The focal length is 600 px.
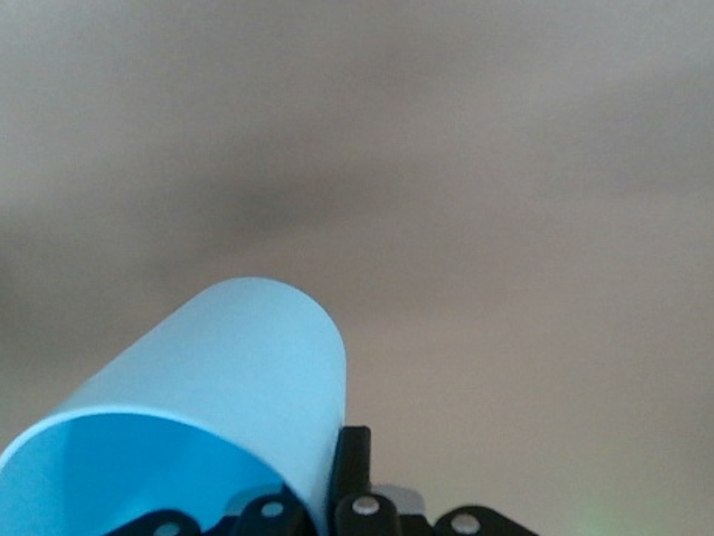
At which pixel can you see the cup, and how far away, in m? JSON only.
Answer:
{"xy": [216, 356], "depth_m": 0.138}

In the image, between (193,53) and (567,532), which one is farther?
(567,532)

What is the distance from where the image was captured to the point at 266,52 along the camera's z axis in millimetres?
323

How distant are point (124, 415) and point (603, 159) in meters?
0.28

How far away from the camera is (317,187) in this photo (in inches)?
14.36

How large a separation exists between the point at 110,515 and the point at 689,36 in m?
0.32

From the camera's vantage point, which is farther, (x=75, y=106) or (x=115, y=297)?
(x=115, y=297)

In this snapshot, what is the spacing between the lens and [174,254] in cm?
40.3

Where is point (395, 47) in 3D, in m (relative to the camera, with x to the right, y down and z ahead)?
(0.020, -0.118, 0.313)

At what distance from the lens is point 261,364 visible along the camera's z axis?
142 mm

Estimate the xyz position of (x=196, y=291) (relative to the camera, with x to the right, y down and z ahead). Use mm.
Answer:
(-110, 15, 417)

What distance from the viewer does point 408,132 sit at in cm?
33.8

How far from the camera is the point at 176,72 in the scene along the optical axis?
0.33 meters

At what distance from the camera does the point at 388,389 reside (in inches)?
17.61

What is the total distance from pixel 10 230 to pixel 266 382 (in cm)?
34.4

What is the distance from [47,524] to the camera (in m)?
0.15

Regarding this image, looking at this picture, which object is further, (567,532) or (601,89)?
(567,532)

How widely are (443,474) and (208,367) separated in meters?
0.40
